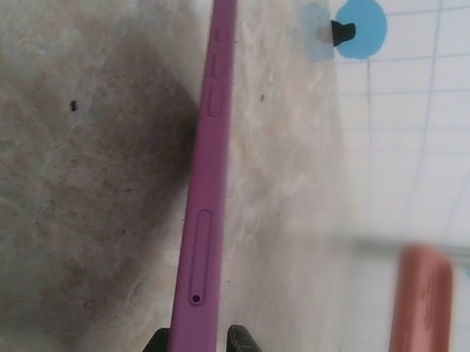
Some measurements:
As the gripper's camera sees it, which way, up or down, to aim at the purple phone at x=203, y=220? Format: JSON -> {"estimate": "up"}
